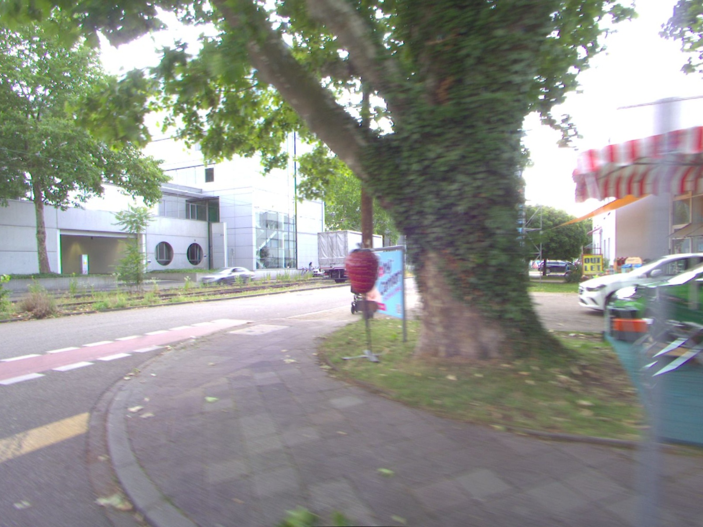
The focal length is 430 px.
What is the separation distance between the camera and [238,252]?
48090 mm

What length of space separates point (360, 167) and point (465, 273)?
1657 mm

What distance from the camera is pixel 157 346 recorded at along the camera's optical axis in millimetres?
8133

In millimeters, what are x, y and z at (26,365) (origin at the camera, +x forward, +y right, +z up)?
(6607, -4943, -1494)

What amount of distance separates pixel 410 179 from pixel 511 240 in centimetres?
124

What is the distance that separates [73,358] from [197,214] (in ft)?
147

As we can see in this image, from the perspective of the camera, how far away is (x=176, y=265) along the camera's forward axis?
46.5 m

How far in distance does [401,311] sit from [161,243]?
153 ft

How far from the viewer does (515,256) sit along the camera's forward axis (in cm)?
460

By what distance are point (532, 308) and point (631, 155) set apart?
1.86 meters

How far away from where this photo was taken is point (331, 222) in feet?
222

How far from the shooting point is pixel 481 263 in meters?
4.63

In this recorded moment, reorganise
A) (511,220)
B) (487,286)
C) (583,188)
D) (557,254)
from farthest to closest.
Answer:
(557,254) > (583,188) > (487,286) > (511,220)

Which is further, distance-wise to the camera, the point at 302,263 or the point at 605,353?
the point at 302,263

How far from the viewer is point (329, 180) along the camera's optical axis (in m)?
13.3

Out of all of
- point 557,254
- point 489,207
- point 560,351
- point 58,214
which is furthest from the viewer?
point 58,214

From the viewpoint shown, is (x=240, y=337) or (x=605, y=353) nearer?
(x=605, y=353)

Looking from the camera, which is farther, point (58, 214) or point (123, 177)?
point (58, 214)

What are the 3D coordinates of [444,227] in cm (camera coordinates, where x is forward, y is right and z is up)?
(468, 101, 37)

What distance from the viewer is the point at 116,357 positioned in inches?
284

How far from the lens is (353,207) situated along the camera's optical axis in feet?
228

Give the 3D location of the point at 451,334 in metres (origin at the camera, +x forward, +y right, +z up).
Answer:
(4.99, 1.17, -0.79)

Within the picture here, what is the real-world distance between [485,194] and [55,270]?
40.2 meters
